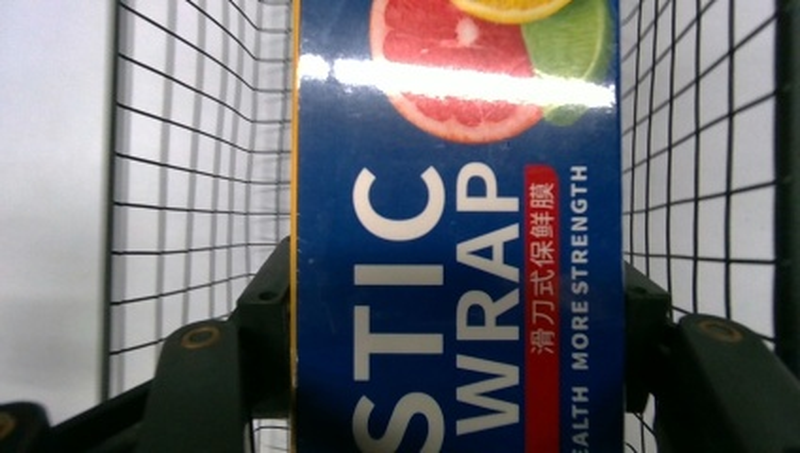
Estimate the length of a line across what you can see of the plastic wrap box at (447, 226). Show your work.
Physical size ≈ 4.5 cm
Opposite edges: (293, 226), (619, 226)
Size in the image = 619 - 293 = 326 px
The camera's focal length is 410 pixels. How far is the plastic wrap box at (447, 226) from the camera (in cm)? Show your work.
Depth = focal length · physical size / size in the image = 410 · 4.5 / 326 = 5.7 cm
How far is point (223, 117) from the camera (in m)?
0.187
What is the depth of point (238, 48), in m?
0.185
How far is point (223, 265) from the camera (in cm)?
18.6
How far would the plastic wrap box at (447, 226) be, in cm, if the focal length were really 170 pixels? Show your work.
Depth = focal length · physical size / size in the image = 170 · 4.5 / 326 = 2.3 cm
